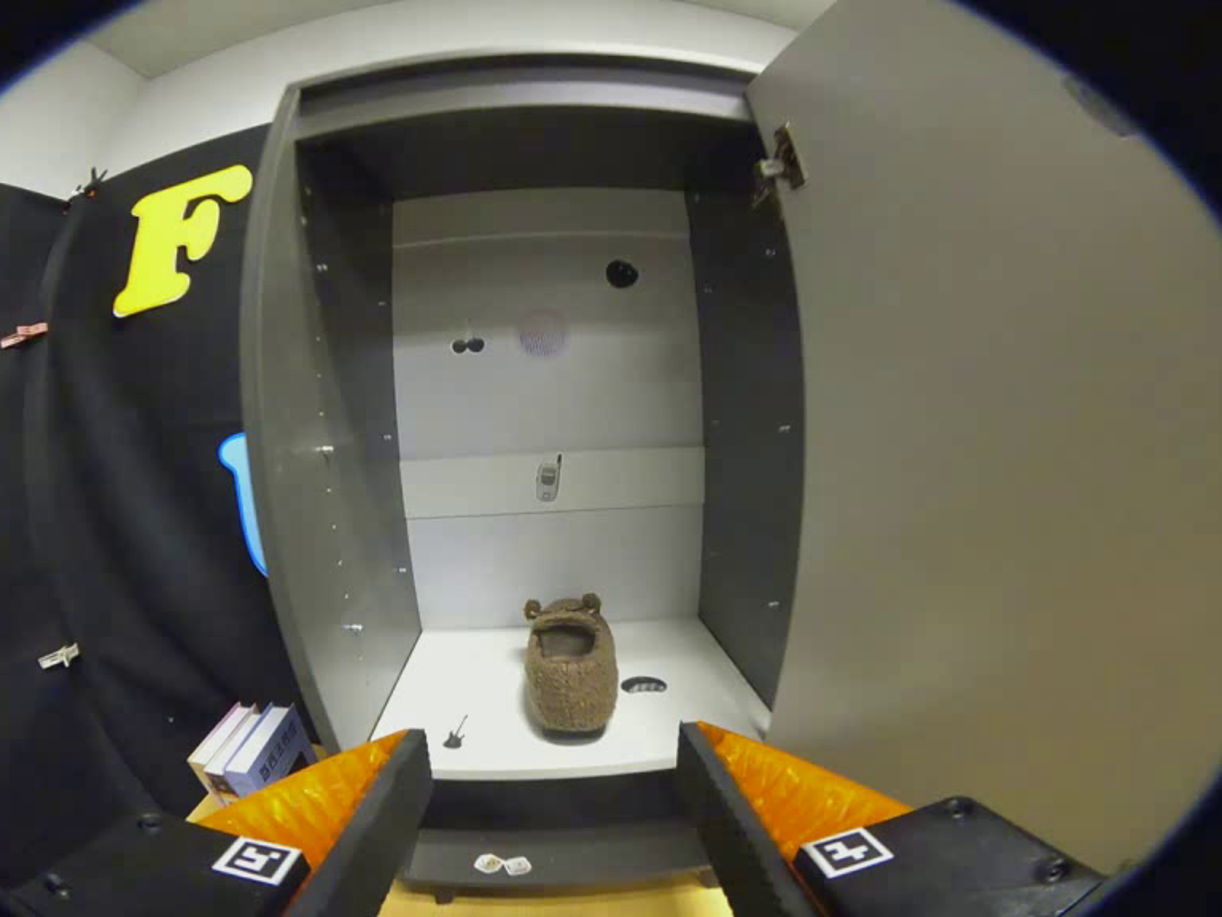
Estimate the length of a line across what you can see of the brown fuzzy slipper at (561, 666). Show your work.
Physical size ≈ 7.3 cm
Edge pixels: (524, 666), (616, 666)
Size in pixels = 616 − 524 = 92 px
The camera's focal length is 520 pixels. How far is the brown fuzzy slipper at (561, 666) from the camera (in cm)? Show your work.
Distance from the camera = focal length × physical size ÷ size in pixels = 520 × 7.3 ÷ 92 = 41.3 cm
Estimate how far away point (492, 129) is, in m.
0.32
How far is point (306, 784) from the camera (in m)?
0.10
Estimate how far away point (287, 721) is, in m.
0.53
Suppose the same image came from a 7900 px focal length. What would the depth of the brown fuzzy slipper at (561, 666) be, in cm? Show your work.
Distance from the camera = focal length × physical size ÷ size in pixels = 7900 × 7.3 ÷ 92 = 626.8 cm
